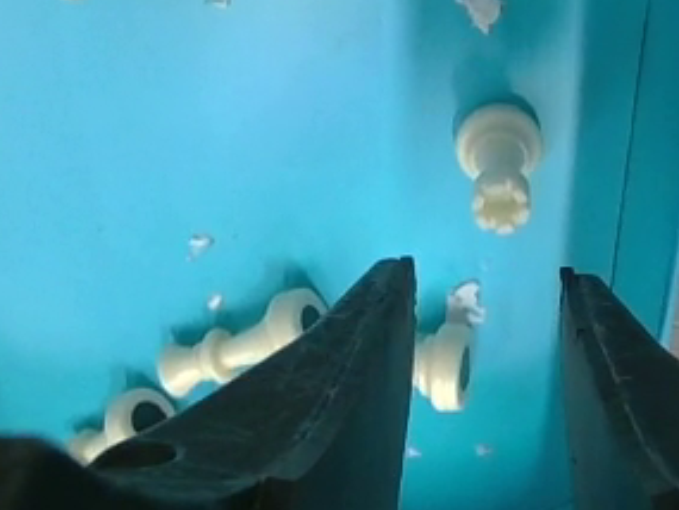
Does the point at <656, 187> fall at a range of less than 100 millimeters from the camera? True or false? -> False.
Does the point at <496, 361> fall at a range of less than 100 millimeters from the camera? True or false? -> False.
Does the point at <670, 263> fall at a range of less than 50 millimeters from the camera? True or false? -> False.
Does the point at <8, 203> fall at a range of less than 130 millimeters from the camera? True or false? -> False.
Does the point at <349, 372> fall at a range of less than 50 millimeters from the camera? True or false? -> False.
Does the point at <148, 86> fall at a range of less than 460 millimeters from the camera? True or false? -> True.
